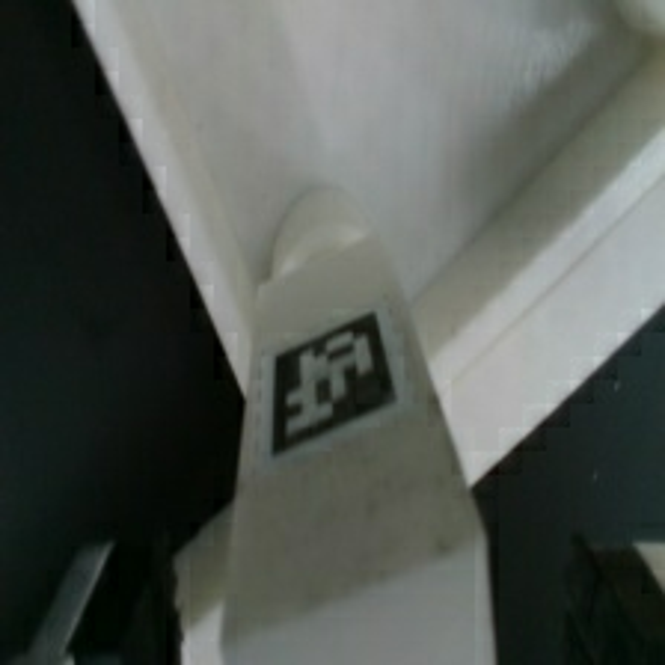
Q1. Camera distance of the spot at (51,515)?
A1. 15.6 cm

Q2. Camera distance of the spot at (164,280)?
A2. 14.4 cm

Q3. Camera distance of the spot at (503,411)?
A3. 13.6 cm

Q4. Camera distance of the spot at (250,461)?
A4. 7.4 cm

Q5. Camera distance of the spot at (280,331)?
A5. 9.7 cm

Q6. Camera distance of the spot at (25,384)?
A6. 14.5 cm

